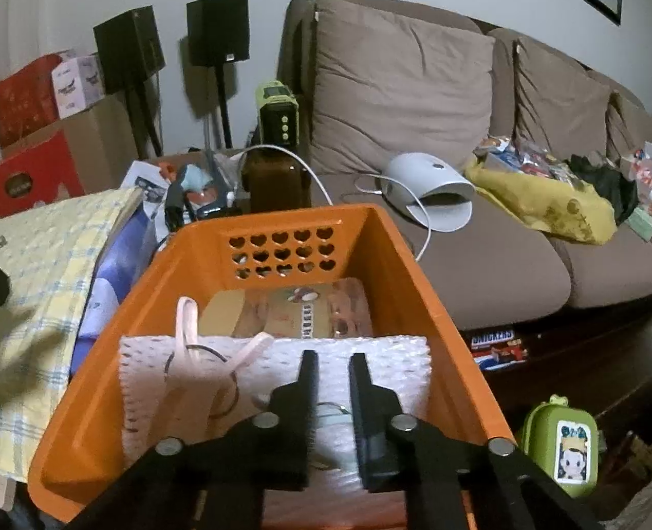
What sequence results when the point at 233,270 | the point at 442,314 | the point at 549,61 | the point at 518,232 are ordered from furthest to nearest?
the point at 549,61, the point at 518,232, the point at 233,270, the point at 442,314

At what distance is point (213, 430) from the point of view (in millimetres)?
147

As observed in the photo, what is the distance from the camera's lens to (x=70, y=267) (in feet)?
0.775

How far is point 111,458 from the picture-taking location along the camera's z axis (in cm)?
13.8

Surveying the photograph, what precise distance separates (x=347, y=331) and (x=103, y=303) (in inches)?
8.56

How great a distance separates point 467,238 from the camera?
1.893 feet

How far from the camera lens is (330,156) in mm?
748

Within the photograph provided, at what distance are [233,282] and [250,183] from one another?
0.138m

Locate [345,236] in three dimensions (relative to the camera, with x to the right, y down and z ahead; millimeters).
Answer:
(23, -33, 367)

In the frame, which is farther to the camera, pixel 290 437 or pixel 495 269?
pixel 495 269

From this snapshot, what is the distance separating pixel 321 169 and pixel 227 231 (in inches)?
18.08

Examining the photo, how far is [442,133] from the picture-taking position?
0.752 meters

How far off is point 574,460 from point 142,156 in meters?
1.511

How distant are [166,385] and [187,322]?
0.040 metres

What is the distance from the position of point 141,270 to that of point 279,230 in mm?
176

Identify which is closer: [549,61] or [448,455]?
[448,455]

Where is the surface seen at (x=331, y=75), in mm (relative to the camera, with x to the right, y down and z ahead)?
(11, -478, 698)

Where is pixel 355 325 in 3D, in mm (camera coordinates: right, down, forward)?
(19, 39, 199)

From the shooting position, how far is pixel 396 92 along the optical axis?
71.2cm

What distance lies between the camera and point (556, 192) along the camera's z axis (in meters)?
0.587

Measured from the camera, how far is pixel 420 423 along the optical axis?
3.02 inches

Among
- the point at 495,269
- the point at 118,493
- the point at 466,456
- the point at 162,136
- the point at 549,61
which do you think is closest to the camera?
the point at 118,493

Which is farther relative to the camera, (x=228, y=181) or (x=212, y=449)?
(x=228, y=181)
